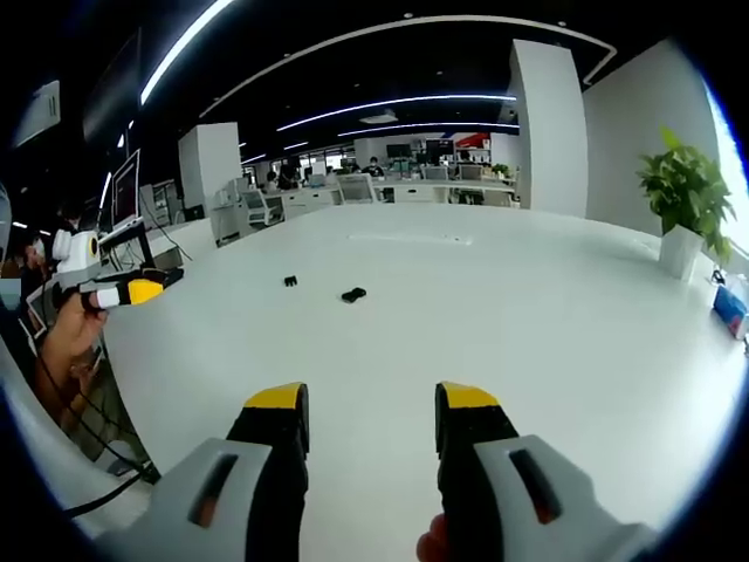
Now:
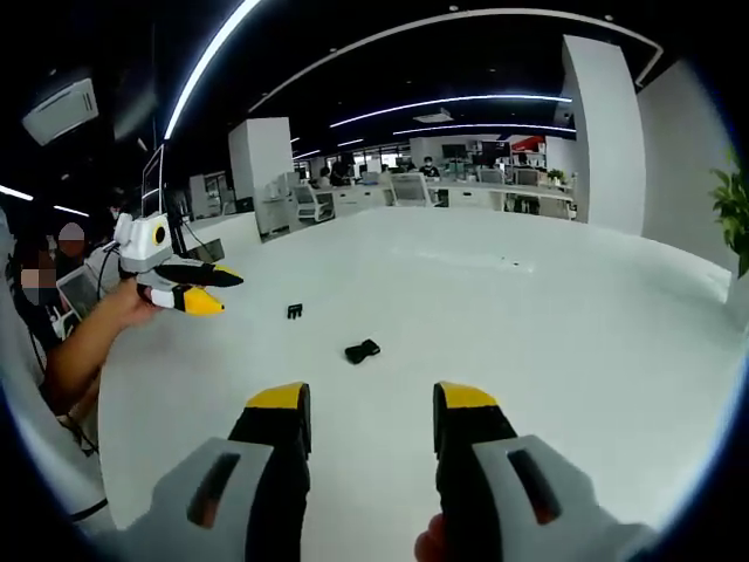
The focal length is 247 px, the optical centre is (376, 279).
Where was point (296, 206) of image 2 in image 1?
[246, 211]
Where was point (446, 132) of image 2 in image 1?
[391, 133]
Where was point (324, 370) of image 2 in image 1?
[328, 313]
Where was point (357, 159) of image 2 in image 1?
[303, 162]
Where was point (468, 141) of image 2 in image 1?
[412, 140]
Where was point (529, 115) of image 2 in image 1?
[474, 113]
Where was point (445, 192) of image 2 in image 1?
[390, 190]
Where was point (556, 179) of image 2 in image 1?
[500, 173]
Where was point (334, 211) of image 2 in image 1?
[283, 214]
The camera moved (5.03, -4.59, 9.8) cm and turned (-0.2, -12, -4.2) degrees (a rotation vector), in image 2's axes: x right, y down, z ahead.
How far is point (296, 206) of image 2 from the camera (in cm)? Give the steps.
In image 1: (246, 211)
Lens distortion: too large to triangulate
Estimated depth ≈ 368.5 cm
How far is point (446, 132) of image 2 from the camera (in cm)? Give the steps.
In image 1: (391, 133)
Lens distortion: too large to triangulate
Estimated depth ≈ 456.0 cm
